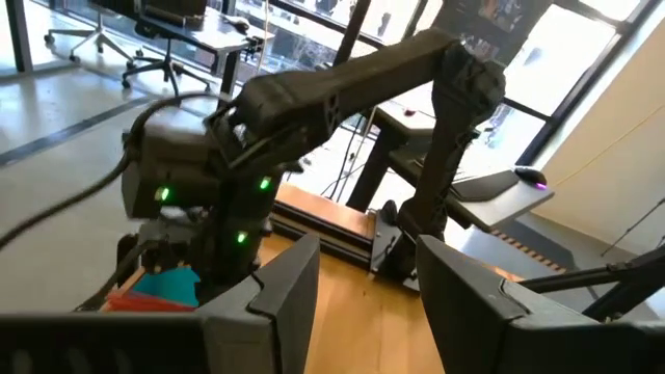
depth from camera for the spot at (29, 266)
=> Its depth is about 1.24 meters.
Guess how far the spot at (648, 57) is from the lens.
=> Roughly 2.49 meters from the viewpoint.
What's the camera's distance to the spot at (85, 124)?
=> Maybe 2.02 meters.
The spot at (603, 46) or the spot at (240, 323), which one's closer?
=> Pretty sure it's the spot at (240, 323).
